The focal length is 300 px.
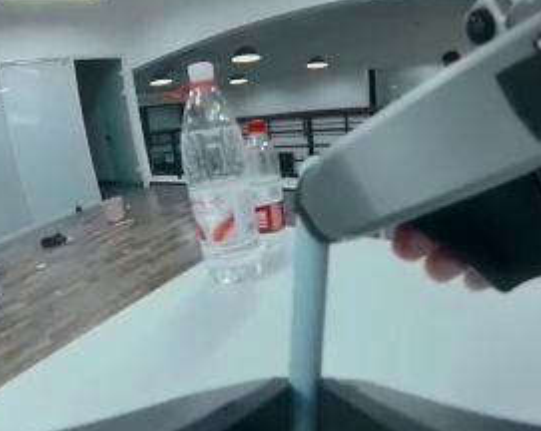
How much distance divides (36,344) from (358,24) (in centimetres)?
711.0

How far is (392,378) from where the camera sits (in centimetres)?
24.2

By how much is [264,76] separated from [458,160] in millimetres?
6870

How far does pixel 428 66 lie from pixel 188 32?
5.081m

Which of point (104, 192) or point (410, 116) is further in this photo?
point (104, 192)

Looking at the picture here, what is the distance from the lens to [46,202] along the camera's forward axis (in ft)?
13.464

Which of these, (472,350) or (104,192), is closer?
(472,350)

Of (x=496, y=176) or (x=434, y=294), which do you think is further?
(x=434, y=294)

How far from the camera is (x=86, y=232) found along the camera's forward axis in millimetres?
3452

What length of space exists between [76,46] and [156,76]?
1487 mm

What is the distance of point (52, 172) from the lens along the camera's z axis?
414.5cm

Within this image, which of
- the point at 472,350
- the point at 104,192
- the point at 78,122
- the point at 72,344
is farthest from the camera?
the point at 104,192

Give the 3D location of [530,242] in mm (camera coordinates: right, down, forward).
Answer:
(105, 10, 97)

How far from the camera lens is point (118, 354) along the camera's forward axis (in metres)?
0.315

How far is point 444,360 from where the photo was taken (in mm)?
248

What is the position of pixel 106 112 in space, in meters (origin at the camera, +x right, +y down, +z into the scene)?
(-3.045, -1.924, 5.165)

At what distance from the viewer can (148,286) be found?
6.735 ft

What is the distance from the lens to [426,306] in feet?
1.083

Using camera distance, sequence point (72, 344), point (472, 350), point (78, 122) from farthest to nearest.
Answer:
1. point (78, 122)
2. point (72, 344)
3. point (472, 350)

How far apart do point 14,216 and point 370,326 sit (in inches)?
201.82

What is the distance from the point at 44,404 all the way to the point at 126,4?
6007mm

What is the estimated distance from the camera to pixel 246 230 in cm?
41.4

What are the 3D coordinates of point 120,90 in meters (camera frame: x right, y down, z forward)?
(-2.625, -2.190, 4.853)
